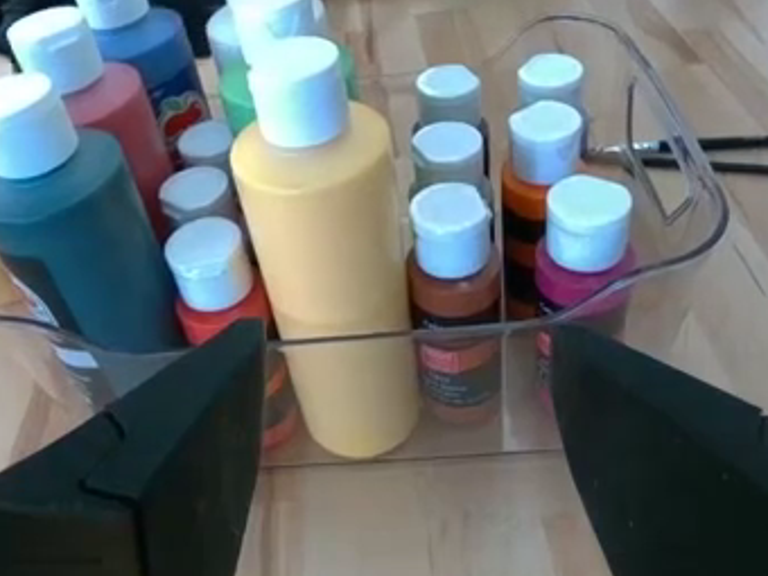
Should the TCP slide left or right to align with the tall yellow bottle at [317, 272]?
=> Left.
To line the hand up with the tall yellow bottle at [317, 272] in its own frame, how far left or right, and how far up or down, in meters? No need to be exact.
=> 0.02 m left / 0.03 m down.
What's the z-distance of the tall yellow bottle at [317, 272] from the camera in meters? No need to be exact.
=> 0.22 m.
